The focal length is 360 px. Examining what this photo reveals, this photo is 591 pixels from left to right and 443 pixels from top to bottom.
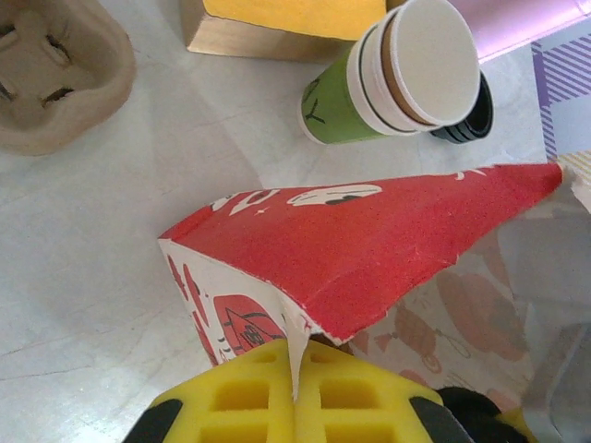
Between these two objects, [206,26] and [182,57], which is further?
[182,57]

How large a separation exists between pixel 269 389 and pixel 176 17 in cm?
32.1

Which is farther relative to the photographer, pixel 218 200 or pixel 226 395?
pixel 218 200

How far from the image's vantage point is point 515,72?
545 mm

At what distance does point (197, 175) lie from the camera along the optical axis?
0.308m

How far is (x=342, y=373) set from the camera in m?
0.072

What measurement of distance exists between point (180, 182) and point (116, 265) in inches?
3.23

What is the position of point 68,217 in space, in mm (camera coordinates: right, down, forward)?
(-161, -4, 262)

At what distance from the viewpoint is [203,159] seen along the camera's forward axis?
311mm

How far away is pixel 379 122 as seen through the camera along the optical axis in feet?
0.876

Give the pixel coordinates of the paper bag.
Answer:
[369,240]

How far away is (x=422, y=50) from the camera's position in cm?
24.0

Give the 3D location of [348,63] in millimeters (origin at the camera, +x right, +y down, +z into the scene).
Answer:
(43, -117, 265)

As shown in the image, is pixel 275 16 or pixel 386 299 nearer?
pixel 386 299

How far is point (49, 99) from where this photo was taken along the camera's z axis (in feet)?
0.788

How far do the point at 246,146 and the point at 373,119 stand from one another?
11.9 cm

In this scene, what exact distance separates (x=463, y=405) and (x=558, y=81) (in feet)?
2.110

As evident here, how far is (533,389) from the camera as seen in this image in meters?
0.101
